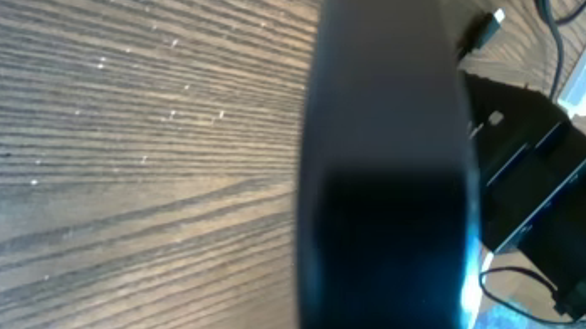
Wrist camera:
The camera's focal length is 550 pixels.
Question: Camera distance of pixel column 4, row 190, in cm? Number only.
Answer: 17.5

Question: Can you measure pixel column 145, row 198 to pixel column 496, row 121, in cm? Number only.
Answer: 15.0

Question: Give me the range from the camera to pixel column 496, row 121. I need it in cm. Number only.
Answer: 23.3

